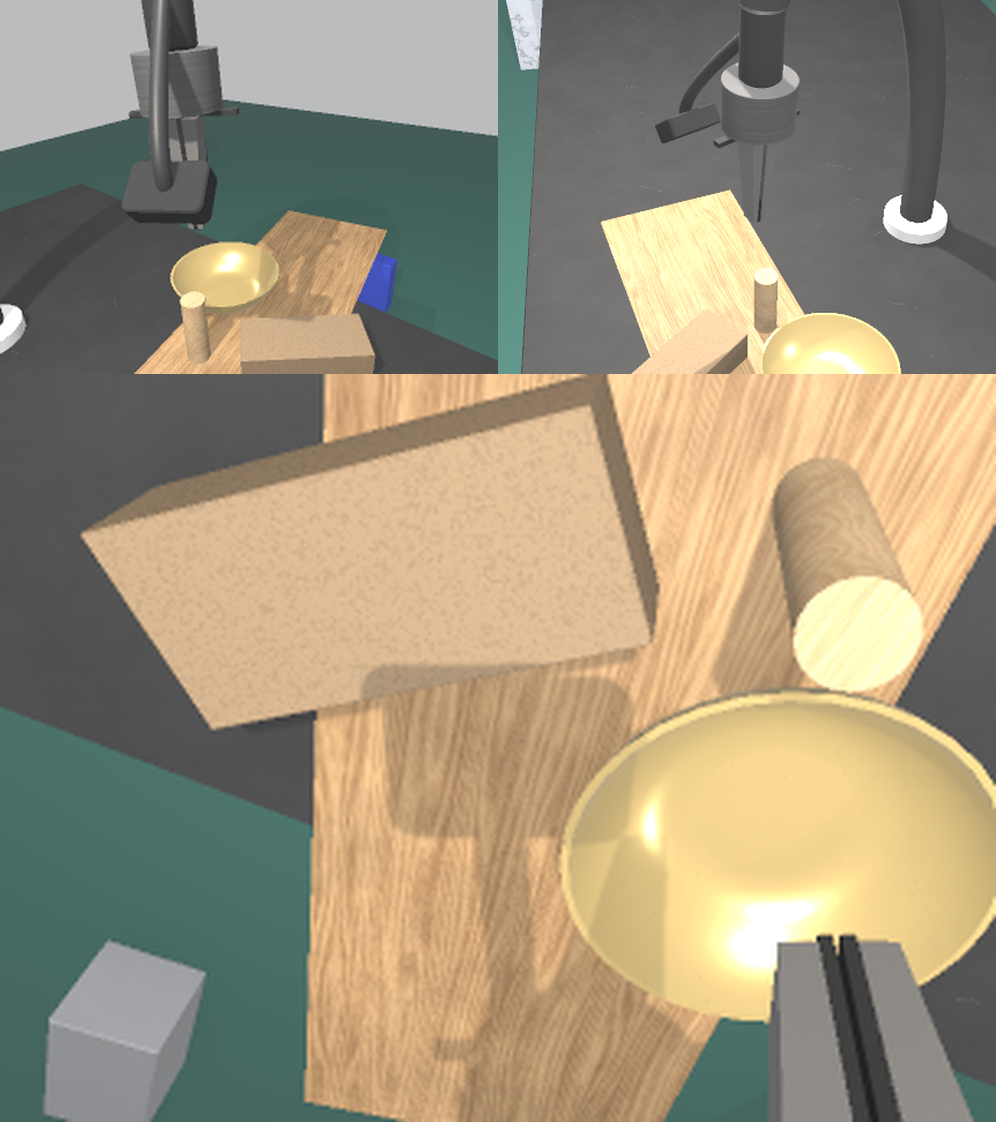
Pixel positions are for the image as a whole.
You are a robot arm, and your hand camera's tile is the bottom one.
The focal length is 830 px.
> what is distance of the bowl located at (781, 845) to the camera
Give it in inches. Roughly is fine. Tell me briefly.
Relative to the camera, the bowl located at (781, 845) sits at a depth of 12 inches.
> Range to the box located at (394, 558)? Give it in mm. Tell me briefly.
Measured from the camera, the box located at (394, 558) is 242 millimeters away.
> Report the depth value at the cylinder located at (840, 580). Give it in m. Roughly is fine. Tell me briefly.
The estimated depth of the cylinder located at (840, 580) from the camera is 0.17 meters.
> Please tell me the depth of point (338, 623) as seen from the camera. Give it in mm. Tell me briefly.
The range from the camera to point (338, 623) is 258 millimeters.
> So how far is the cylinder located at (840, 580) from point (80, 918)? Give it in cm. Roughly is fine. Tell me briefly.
The distance separating the cylinder located at (840, 580) and point (80, 918) is roughly 205 centimeters.
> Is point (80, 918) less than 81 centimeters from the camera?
no
